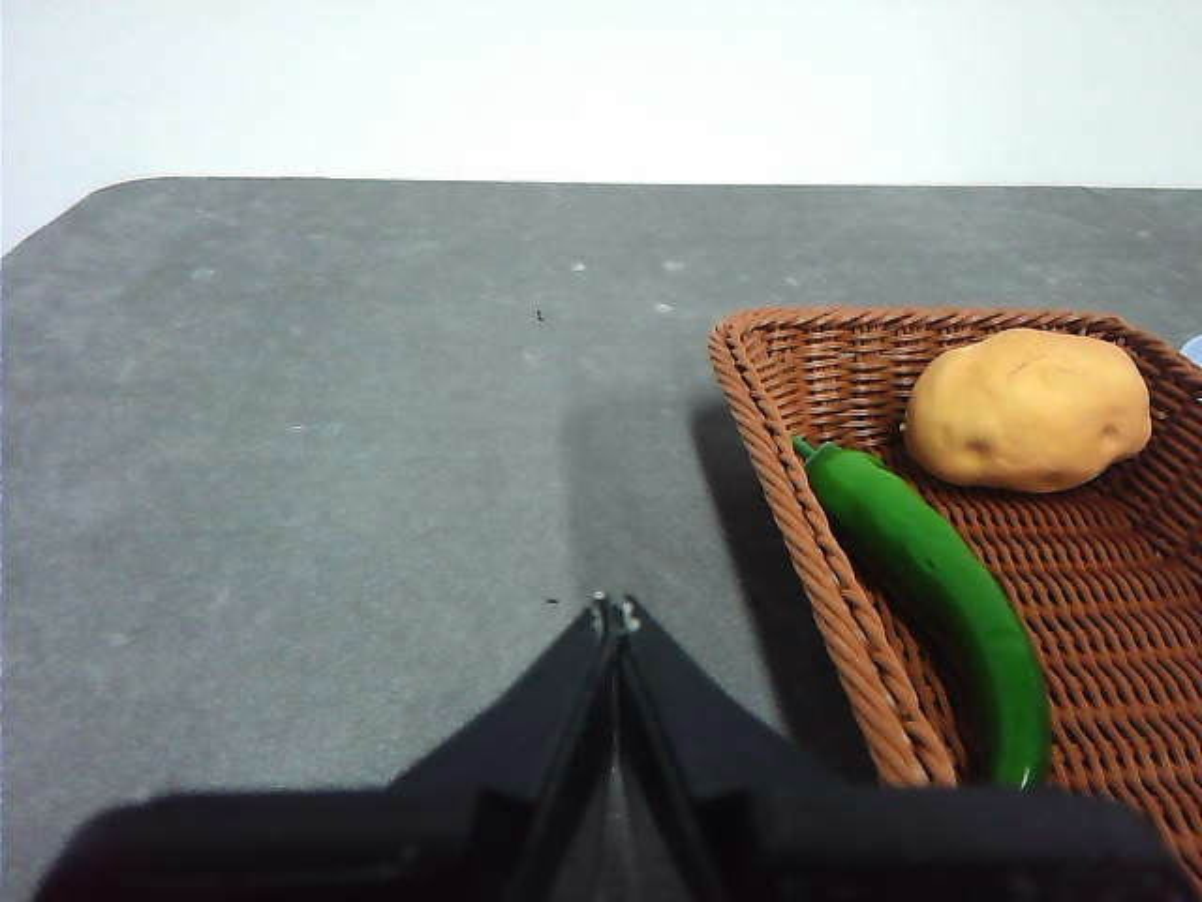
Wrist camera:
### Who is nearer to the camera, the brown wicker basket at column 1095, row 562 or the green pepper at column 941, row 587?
The nearer one is the green pepper.

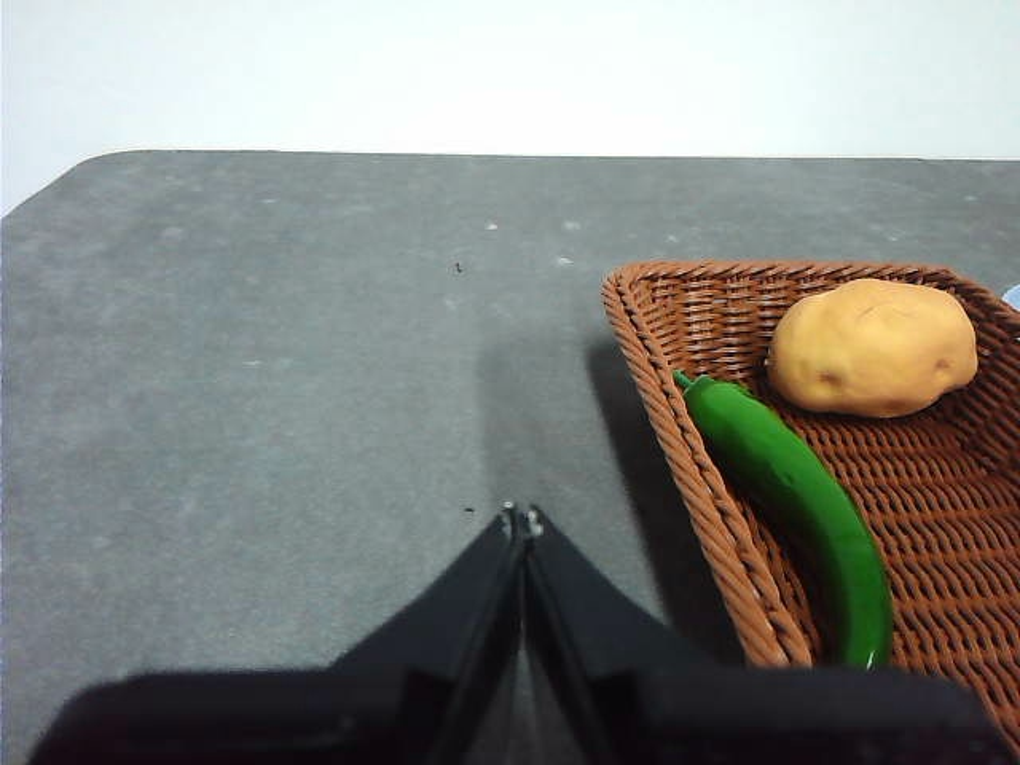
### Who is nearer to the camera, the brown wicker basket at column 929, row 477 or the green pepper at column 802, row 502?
The nearer one is the green pepper.

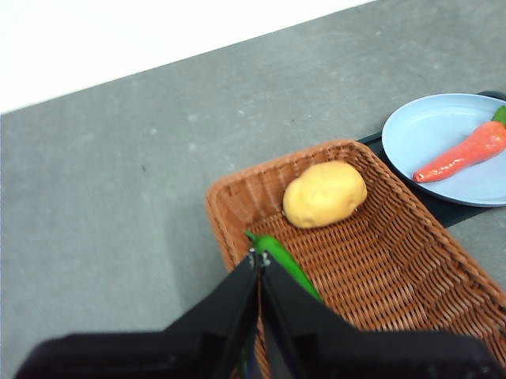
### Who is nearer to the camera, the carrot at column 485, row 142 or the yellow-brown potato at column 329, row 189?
The nearer one is the yellow-brown potato.

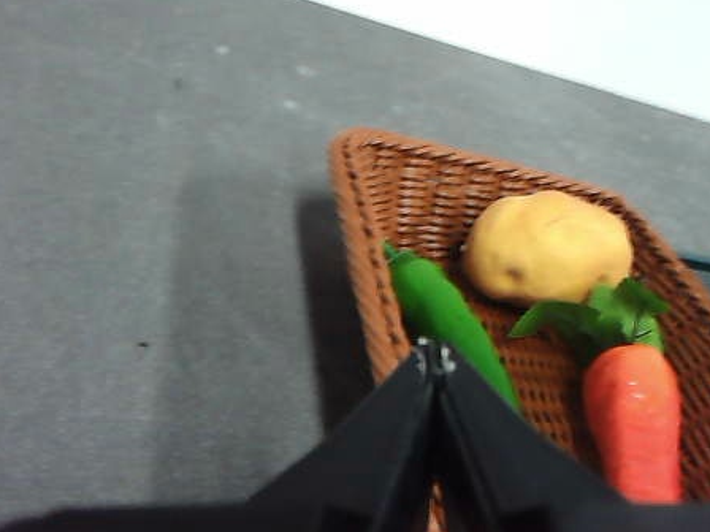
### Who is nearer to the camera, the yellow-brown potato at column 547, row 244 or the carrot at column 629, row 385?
The nearer one is the carrot.

